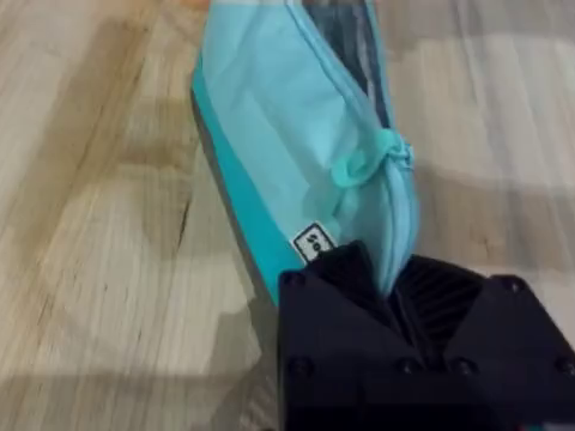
The spot at [566, 83] — depth? Use inches.
17.0in or so.
The spot at [445, 78] — depth? Use inches.
15.1in or so.
The spot at [515, 139] — depth? Use inches.
14.7in or so.
The spot at [460, 37] — depth? Use inches.
16.4in or so.
The spot at [379, 85] — depth? Use inches.
7.9in or so.
The spot at [250, 326] — depth? Use inches.
9.6in or so.
Compute the depth of the spot at [29, 98] in camera coordinates. Use inches.
I'd estimate 10.5in.
